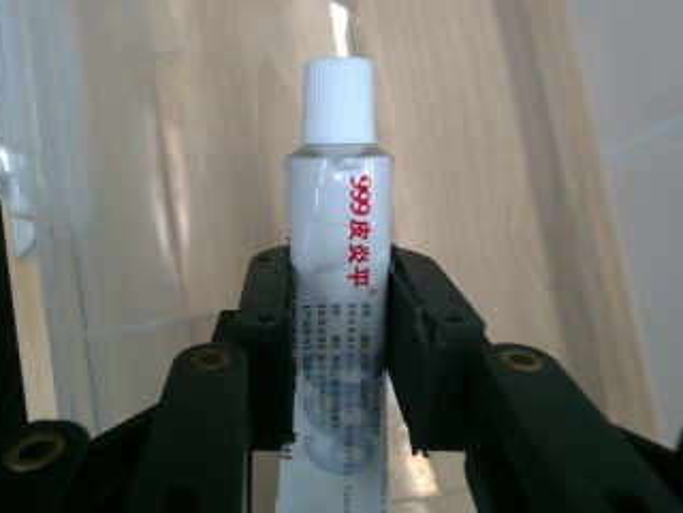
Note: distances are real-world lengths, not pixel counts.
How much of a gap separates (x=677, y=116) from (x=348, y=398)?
8.75 inches

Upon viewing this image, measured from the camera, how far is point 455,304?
0.081 meters

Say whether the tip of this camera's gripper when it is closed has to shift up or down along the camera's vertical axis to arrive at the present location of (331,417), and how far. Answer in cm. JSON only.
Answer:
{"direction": "down", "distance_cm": 2.6}

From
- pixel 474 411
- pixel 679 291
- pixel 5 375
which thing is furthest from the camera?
pixel 679 291

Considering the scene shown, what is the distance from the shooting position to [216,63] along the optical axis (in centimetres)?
20.4

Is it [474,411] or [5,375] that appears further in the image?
[5,375]

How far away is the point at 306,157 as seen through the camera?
3.45 inches

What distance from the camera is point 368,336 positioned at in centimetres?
9.2

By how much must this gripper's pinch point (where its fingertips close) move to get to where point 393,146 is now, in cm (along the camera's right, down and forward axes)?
(2.4, -5.5, 9.7)

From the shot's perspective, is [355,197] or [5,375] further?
[5,375]

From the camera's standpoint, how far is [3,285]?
7.53 inches

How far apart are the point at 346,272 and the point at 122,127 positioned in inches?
6.20

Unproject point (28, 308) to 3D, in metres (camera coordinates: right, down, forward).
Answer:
(-0.134, 0.023, 0.187)

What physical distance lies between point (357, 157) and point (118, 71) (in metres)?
0.165

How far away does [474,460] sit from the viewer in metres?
0.074

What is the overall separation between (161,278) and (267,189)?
0.061 meters

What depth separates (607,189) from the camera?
219 mm

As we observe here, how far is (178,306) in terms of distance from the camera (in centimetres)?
19.5

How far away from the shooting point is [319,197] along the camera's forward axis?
0.286 feet

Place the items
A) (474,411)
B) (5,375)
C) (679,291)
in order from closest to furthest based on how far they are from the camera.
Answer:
1. (474,411)
2. (5,375)
3. (679,291)

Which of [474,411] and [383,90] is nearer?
[474,411]

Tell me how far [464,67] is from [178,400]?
0.203 metres

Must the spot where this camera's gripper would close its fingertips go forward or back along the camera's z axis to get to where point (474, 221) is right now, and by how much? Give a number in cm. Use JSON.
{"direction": "forward", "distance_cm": 9.9}

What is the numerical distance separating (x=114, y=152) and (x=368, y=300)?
0.158 metres

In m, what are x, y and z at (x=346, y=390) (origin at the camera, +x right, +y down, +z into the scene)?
(0.001, 0.026, 0.092)

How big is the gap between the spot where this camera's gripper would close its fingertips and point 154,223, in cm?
11.8

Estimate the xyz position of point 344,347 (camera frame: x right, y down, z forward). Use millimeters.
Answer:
(0, 18, 91)
